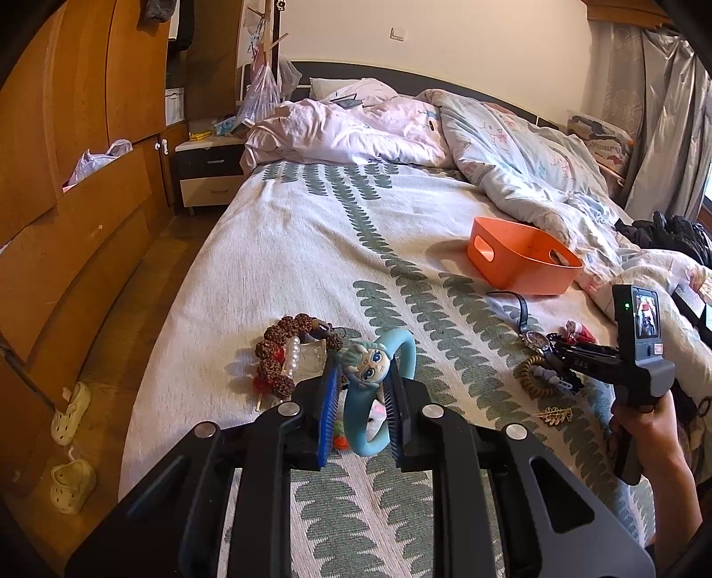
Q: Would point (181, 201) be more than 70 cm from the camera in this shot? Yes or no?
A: yes
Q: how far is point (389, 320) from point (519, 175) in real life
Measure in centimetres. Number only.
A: 96.5
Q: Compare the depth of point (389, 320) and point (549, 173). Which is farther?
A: point (549, 173)
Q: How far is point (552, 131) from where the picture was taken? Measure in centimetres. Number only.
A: 123.1
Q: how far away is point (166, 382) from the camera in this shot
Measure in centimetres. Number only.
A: 22.5
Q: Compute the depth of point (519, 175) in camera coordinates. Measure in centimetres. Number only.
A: 89.7
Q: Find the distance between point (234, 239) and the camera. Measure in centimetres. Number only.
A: 43.4
